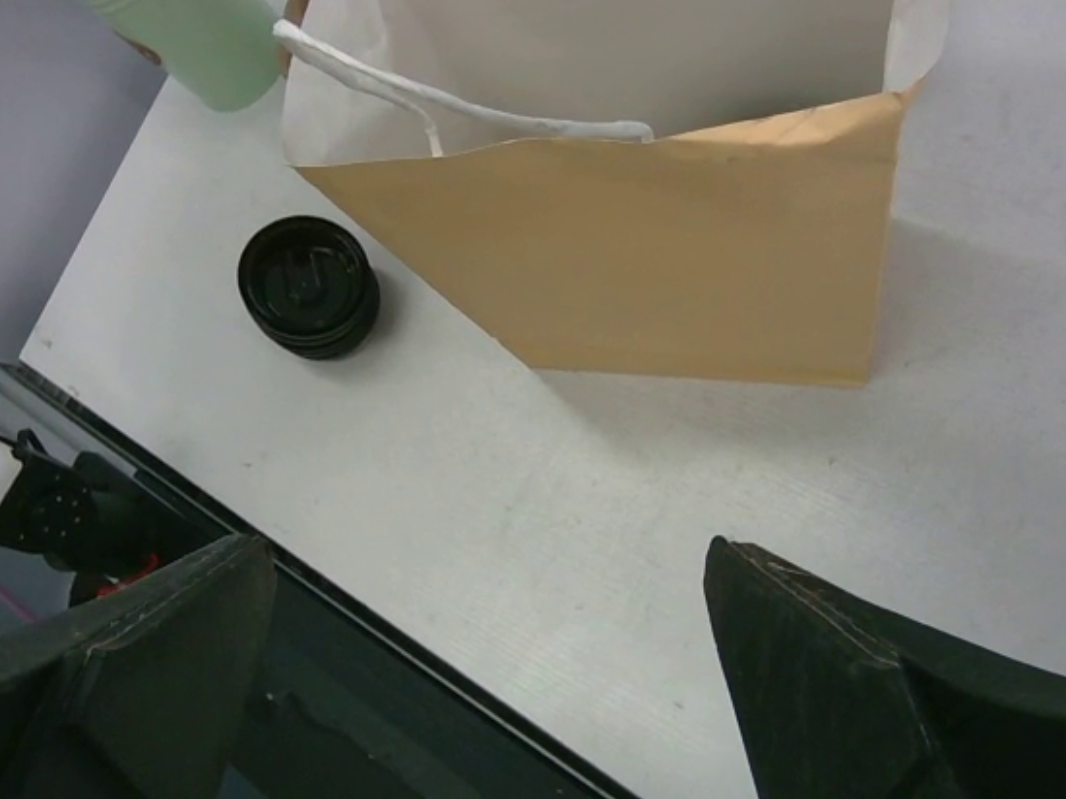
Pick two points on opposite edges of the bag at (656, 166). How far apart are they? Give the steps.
Actual size ≈ 19.7 cm
Endpoints: (299, 166), (894, 166)
Apparent size = 894 − 299 = 595 px
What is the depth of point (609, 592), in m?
0.467
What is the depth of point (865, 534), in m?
0.419
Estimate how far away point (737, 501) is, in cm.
45.0
